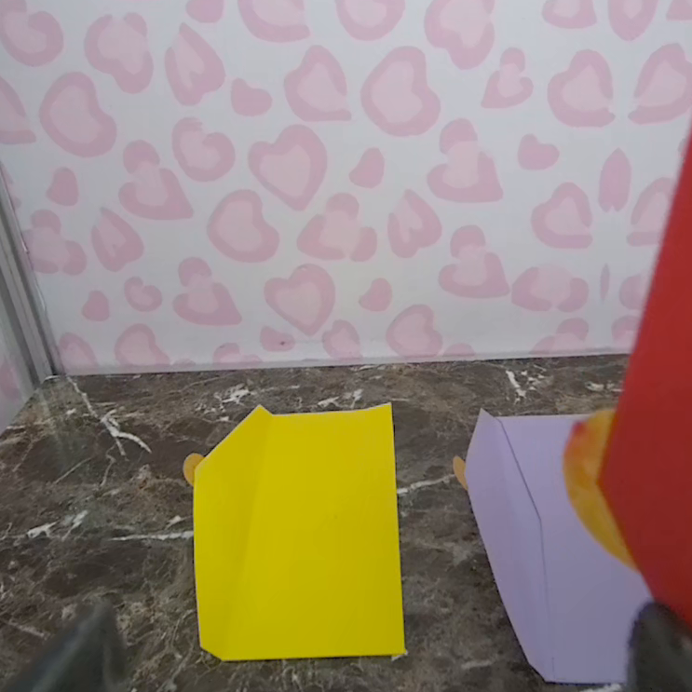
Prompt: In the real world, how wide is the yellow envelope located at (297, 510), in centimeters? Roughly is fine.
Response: 14

